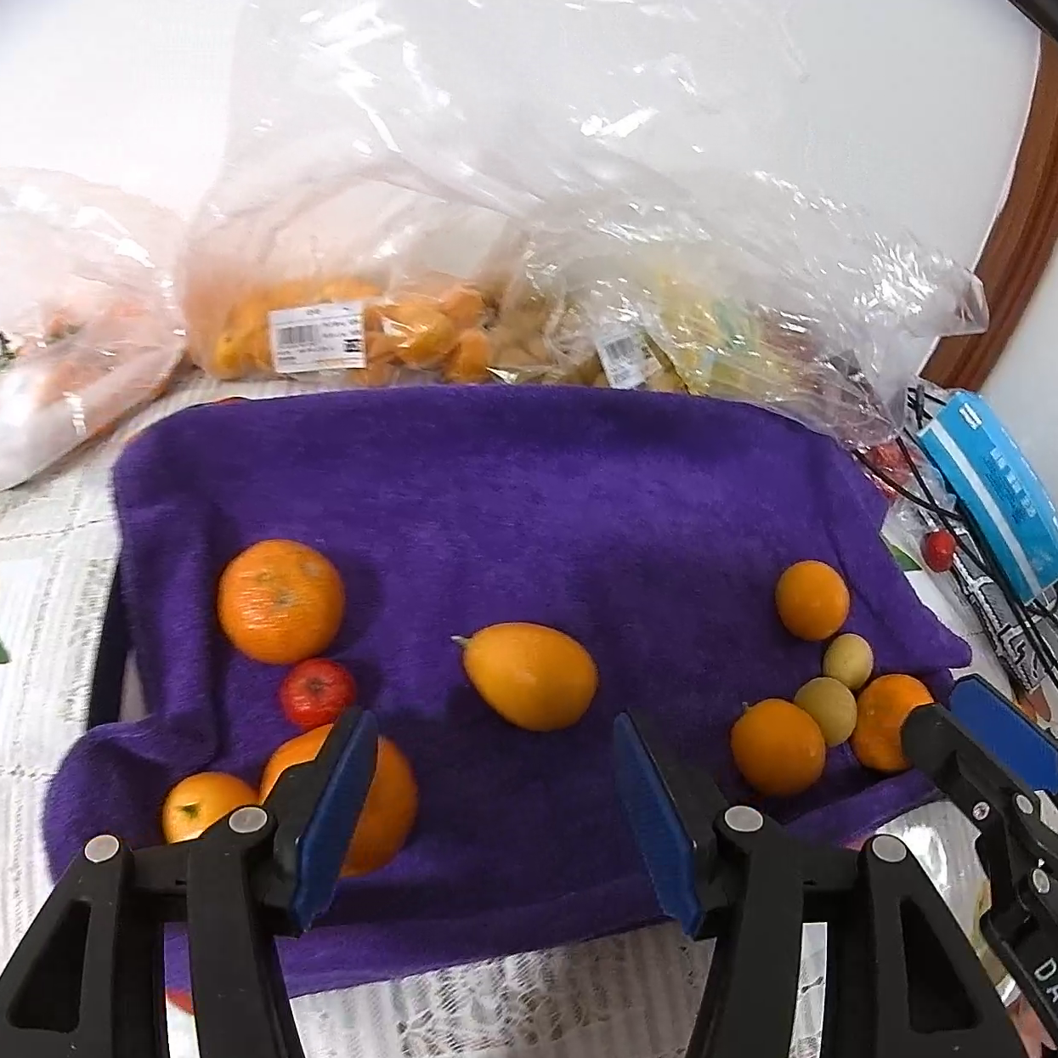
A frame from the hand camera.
[request] In the real world, how wide is the orange mango at (530, 676)?
[reply] About 3.7 cm
[request] hey which is further back, the small red fruit at (317, 693) or the purple towel at (504, 496)
[reply] The purple towel
[request] How far away from the viewer does the orange mango at (530, 676) sit?
[reply] About 15.7 cm
